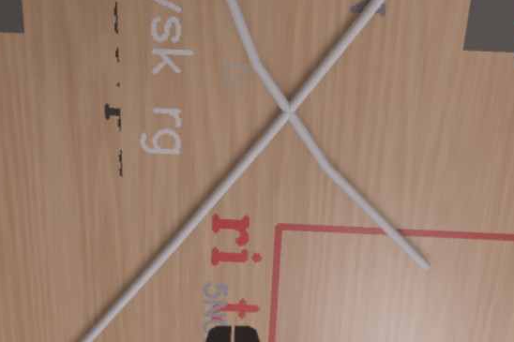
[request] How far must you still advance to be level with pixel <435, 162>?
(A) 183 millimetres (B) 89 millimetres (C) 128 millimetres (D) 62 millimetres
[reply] B
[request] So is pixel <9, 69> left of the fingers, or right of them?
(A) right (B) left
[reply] B
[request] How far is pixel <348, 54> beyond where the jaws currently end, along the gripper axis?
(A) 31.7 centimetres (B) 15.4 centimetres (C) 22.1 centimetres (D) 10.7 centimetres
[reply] D
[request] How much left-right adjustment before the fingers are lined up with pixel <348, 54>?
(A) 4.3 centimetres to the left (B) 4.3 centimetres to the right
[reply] B
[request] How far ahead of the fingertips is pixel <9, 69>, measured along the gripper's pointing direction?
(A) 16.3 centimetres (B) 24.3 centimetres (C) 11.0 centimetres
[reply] C
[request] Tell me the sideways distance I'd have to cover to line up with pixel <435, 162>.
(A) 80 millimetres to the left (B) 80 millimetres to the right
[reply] B
